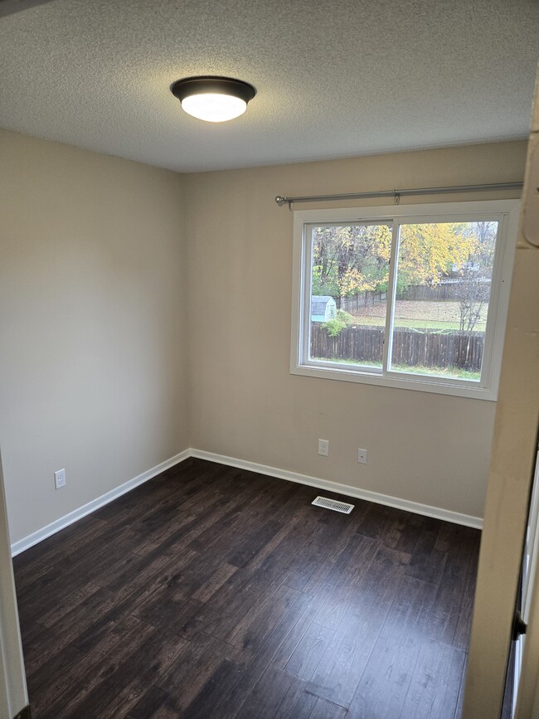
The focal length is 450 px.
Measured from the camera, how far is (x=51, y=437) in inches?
115

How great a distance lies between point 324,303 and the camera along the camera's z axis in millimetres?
3461

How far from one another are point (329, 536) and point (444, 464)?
3.08 ft

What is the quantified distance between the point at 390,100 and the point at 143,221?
210cm

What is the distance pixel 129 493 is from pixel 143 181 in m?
2.41

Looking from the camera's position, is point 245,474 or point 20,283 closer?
point 20,283

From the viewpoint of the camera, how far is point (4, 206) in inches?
98.8

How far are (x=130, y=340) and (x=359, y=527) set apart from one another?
7.10ft

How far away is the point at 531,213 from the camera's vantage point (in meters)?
0.72

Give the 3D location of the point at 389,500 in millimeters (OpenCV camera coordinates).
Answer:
(898, 1056, 3355)

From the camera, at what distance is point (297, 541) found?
292cm

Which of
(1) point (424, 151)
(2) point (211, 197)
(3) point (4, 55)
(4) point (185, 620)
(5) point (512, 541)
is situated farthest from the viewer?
(2) point (211, 197)

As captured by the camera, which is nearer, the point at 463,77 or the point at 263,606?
the point at 463,77

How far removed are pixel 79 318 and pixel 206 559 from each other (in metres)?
1.77

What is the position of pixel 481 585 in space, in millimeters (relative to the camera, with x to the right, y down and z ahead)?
(403, 429, 852)

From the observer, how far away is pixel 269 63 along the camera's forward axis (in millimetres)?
1623

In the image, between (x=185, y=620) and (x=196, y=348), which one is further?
(x=196, y=348)

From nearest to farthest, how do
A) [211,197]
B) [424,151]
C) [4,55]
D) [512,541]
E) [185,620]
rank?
[512,541]
[4,55]
[185,620]
[424,151]
[211,197]

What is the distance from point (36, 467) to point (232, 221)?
7.51ft

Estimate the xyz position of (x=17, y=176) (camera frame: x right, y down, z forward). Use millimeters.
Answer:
(-1438, -1047, 2559)

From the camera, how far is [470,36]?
1.41 m

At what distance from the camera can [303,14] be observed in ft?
4.21

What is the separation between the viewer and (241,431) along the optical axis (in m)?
3.93
